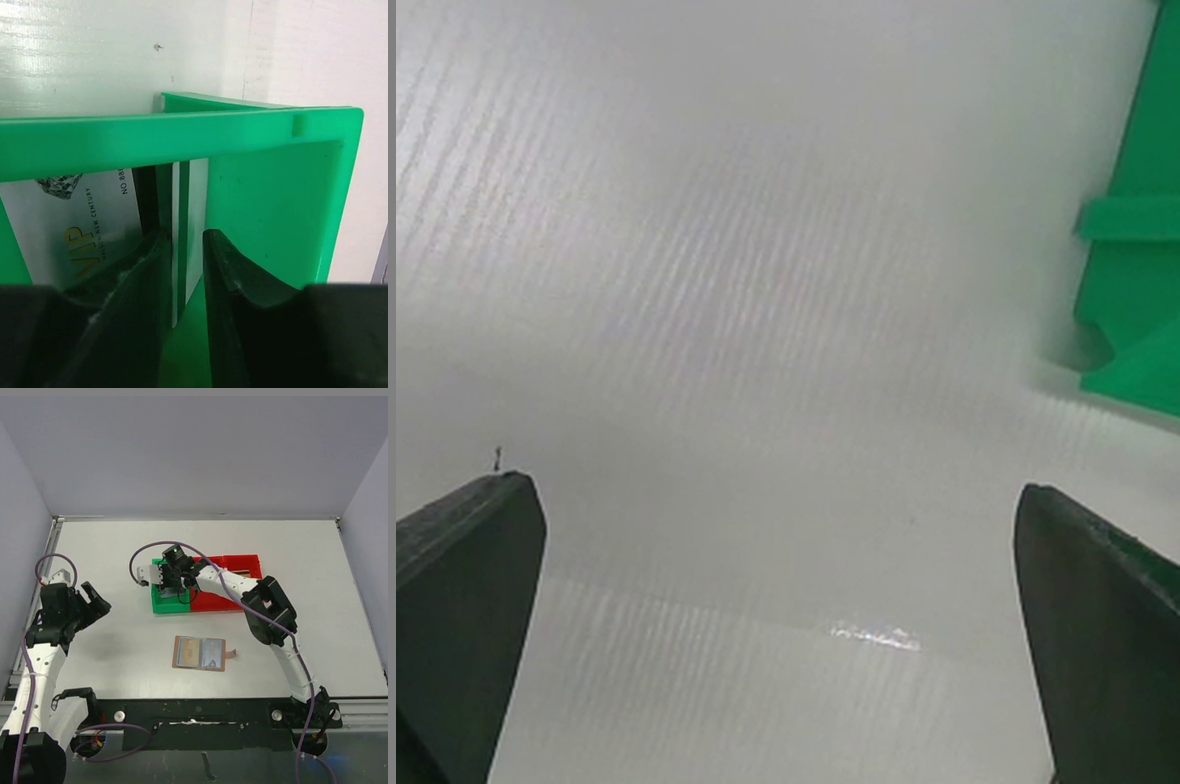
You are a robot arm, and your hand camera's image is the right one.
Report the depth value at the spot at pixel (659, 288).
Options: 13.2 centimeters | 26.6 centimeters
26.6 centimeters
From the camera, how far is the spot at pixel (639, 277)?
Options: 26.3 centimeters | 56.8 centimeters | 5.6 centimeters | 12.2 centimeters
26.3 centimeters
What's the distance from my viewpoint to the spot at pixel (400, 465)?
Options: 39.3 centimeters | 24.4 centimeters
24.4 centimeters
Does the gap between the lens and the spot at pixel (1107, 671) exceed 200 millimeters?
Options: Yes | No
No
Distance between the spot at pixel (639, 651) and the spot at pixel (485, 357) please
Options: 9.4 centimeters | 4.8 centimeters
9.4 centimeters
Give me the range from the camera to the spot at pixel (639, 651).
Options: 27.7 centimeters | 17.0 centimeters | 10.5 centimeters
27.7 centimeters
